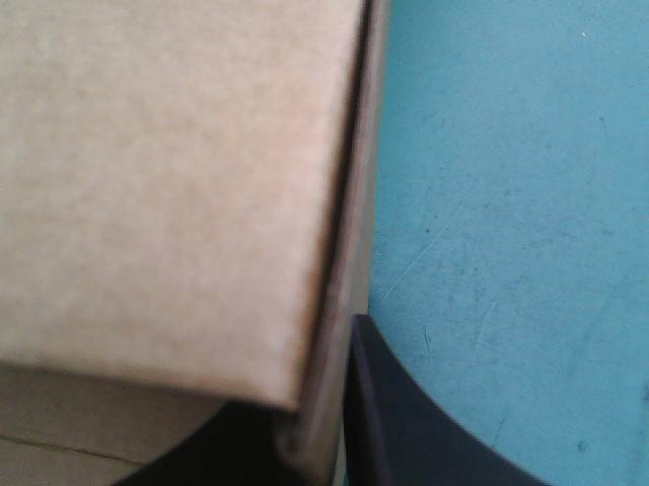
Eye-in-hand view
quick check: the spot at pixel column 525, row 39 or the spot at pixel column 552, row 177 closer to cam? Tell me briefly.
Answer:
The spot at pixel column 552, row 177, I think.
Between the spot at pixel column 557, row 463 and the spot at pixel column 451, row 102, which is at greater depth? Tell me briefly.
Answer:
Looks like the spot at pixel column 451, row 102.
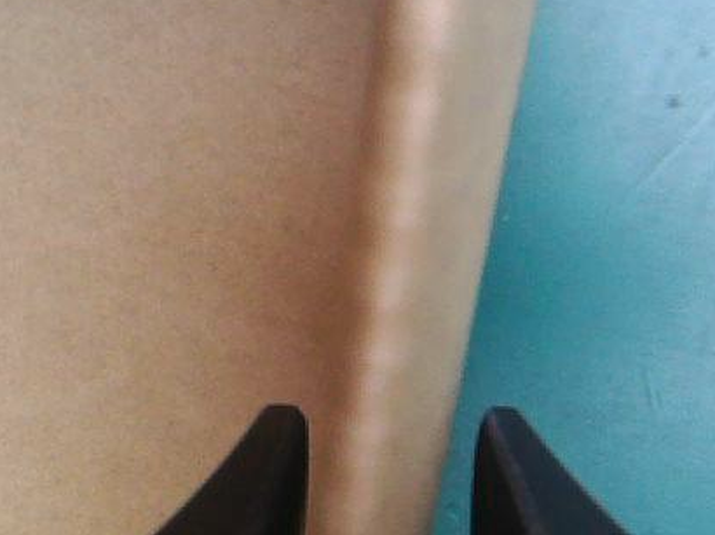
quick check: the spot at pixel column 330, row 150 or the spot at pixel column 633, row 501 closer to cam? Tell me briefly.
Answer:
The spot at pixel column 330, row 150, I think.
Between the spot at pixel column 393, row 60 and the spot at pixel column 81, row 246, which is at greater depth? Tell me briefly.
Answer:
Looks like the spot at pixel column 81, row 246.
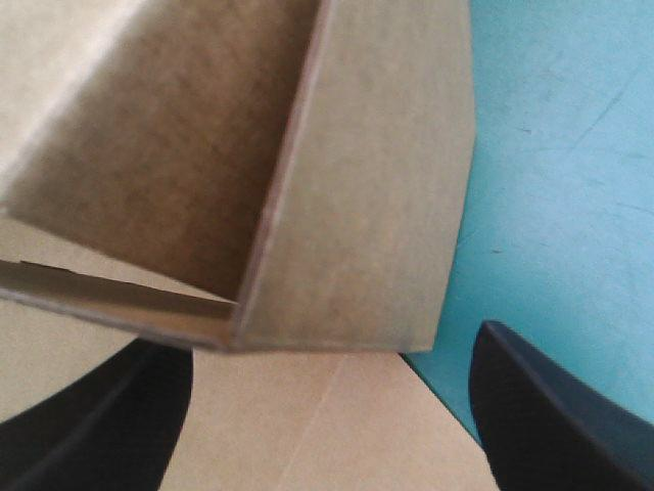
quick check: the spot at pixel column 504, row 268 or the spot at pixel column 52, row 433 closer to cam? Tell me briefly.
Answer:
The spot at pixel column 52, row 433, I think.
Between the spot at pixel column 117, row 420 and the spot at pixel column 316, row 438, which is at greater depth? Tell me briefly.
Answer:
Looks like the spot at pixel column 316, row 438.
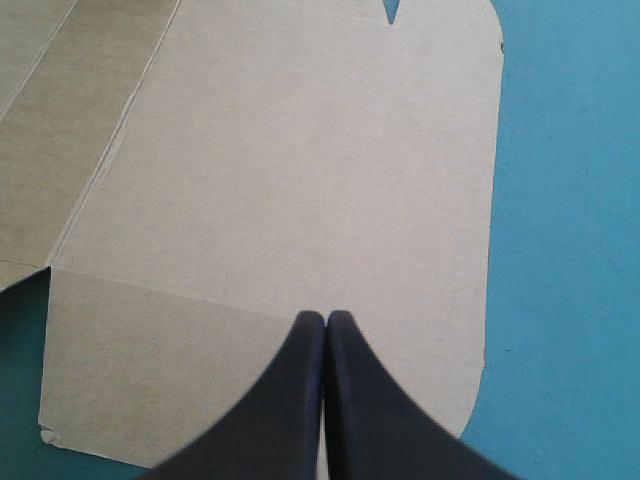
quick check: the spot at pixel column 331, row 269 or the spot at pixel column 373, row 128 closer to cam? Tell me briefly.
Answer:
The spot at pixel column 331, row 269, I think.
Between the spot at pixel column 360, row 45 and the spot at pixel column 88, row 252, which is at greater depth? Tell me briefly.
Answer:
Looks like the spot at pixel column 360, row 45.
